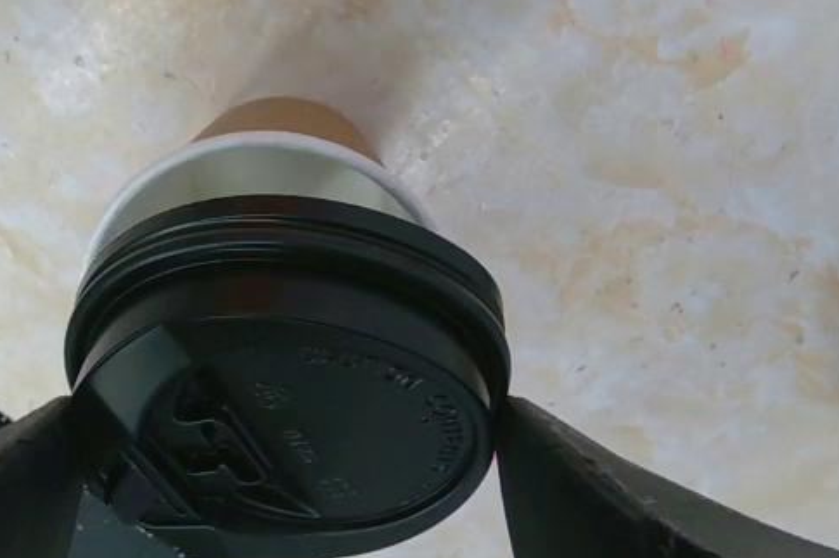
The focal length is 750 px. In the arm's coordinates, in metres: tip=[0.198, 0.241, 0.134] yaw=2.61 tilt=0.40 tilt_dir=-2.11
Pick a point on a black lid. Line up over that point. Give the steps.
Black lid: at (288, 355)
Where the gripper would land: (292, 406)
Error right in the picture ≈ -0.001 m
Error up in the picture ≈ 0.021 m
Picture right, in the arm's axes = (cos(yaw), sin(yaw)) = (cos(2.61), sin(2.61)) = (-0.862, 0.507)
Picture up, in the arm's axes = (-sin(yaw), cos(yaw)) = (-0.507, -0.862)
Move = error right × picture right + error up × picture up = -0.001 × (-0.862, 0.507) + 0.021 × (-0.507, -0.862) = (-0.010, -0.019) m
Goal = tip + move = (0.198, 0.241) + (-0.010, -0.019) = (0.188, 0.222) m
Length of the move = √((-0.010)² + (-0.019)²) = 0.021 m
Lined up before the move (within 0.02 m)? 0.021 ≥ 0.02, so no
